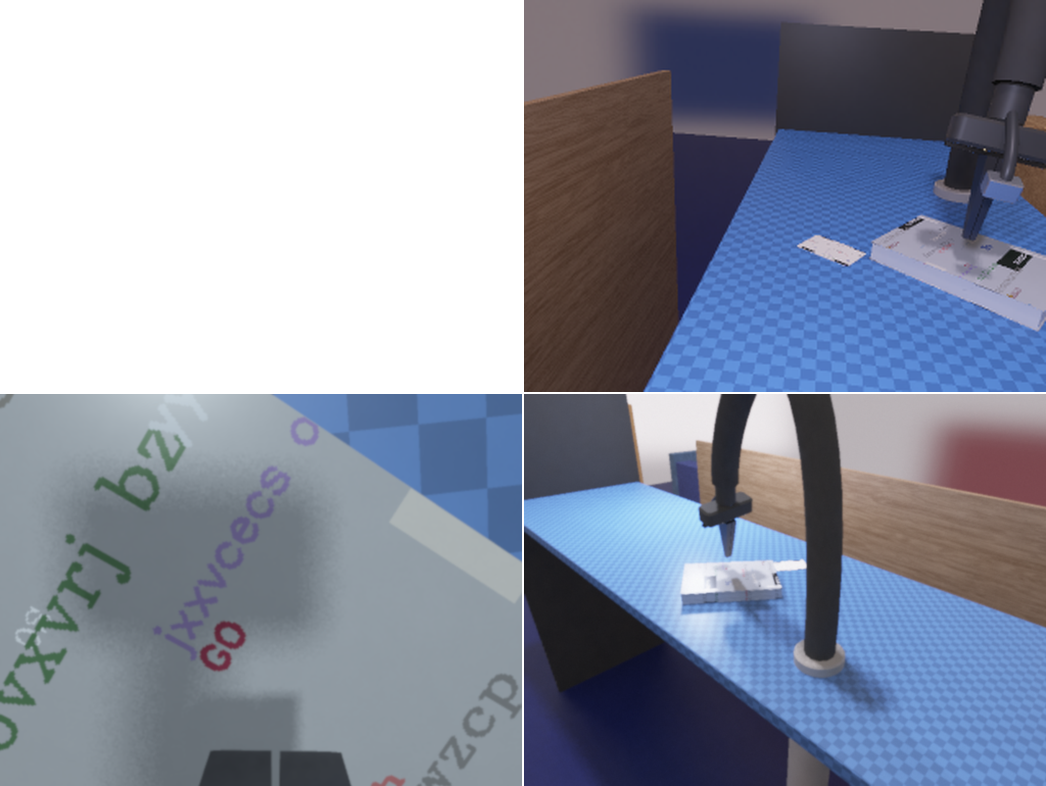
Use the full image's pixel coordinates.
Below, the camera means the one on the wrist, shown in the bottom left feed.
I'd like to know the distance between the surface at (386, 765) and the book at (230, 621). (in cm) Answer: About 3.9 cm
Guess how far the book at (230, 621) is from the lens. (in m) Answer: About 0.109 m
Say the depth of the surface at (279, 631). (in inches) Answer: About 4.3 in
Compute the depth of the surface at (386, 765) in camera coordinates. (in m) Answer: About 0.118 m
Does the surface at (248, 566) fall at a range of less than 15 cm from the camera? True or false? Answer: True
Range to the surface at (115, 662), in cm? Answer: About 10.8 cm
